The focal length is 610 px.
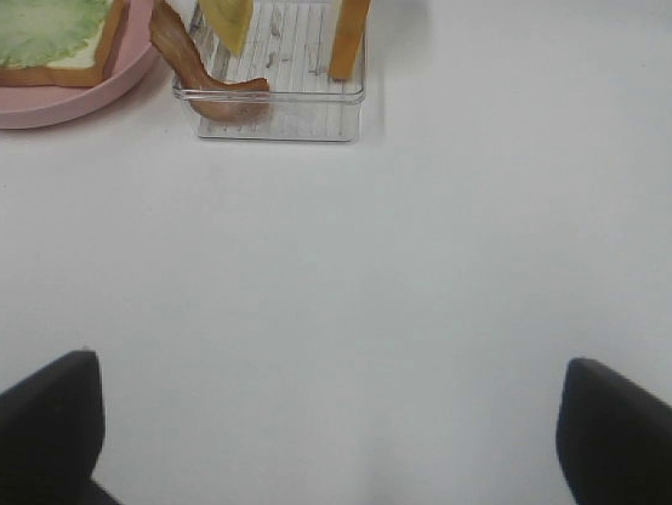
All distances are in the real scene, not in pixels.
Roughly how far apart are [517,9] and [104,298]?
41.4cm

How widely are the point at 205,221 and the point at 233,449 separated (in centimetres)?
15.3

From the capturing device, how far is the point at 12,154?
0.441 m

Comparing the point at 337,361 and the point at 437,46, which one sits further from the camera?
the point at 437,46

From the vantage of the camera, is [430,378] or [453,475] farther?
[430,378]

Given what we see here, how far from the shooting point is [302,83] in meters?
0.481

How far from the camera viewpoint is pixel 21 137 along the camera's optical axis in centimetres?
45.0

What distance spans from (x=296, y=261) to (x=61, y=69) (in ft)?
0.787

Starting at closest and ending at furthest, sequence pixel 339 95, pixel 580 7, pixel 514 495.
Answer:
1. pixel 514 495
2. pixel 339 95
3. pixel 580 7

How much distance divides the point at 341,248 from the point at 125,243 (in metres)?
0.141

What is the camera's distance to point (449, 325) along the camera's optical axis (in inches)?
14.24

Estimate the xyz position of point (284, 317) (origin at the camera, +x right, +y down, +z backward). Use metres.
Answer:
(-0.031, 0.039, -0.366)

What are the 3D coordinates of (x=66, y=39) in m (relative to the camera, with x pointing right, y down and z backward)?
(-0.207, -0.164, -0.467)

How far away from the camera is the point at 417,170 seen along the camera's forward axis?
42.9 cm

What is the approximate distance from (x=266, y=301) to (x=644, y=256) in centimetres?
24.0

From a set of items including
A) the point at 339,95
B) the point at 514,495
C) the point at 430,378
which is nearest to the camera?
the point at 514,495

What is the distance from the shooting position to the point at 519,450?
32.2 cm

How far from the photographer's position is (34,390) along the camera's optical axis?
0.097 m

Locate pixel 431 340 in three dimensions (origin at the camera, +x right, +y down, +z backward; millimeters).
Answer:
(56, 52, -357)

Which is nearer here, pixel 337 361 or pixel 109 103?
pixel 337 361

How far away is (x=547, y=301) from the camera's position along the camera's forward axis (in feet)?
1.213

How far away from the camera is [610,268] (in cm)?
38.2

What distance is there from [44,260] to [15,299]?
0.098 ft
